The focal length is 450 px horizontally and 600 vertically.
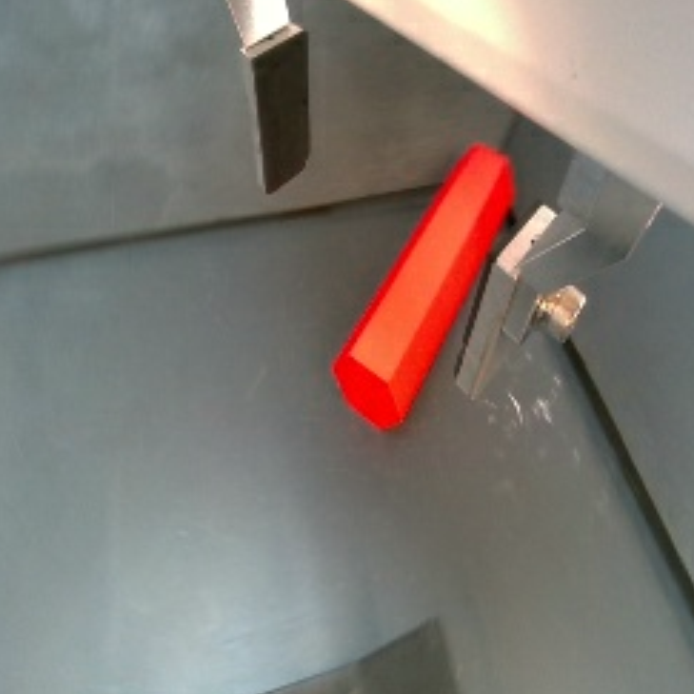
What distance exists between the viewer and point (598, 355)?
0.24 metres

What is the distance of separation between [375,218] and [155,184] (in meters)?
0.14

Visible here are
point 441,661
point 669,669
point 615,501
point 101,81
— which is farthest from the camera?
point 101,81

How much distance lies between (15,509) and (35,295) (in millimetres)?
104

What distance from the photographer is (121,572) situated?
199mm

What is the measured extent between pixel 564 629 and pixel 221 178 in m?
0.26

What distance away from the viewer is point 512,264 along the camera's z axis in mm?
106

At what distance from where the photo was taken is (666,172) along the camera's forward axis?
0.06m

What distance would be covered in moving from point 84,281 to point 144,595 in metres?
0.15

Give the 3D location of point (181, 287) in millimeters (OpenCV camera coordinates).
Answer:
(-101, -28, 272)

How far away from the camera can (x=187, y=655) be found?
0.18 meters

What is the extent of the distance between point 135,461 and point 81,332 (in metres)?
0.08

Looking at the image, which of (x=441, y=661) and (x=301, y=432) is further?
(x=301, y=432)

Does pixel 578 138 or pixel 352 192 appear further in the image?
pixel 352 192

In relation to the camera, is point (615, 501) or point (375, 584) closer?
point (375, 584)

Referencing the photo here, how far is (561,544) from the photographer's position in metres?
0.21

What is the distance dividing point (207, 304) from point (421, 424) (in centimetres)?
13.6

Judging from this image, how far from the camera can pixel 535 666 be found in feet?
0.62

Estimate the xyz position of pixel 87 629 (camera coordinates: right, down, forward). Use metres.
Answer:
(-0.111, 0.091, 0.188)

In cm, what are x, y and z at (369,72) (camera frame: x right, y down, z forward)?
(1.5, -13.3, 28.7)

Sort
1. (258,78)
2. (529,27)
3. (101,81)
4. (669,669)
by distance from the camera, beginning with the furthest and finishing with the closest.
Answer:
(101,81) → (669,669) → (258,78) → (529,27)

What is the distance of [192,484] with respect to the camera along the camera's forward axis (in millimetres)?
218

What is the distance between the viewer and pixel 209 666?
0.603 ft
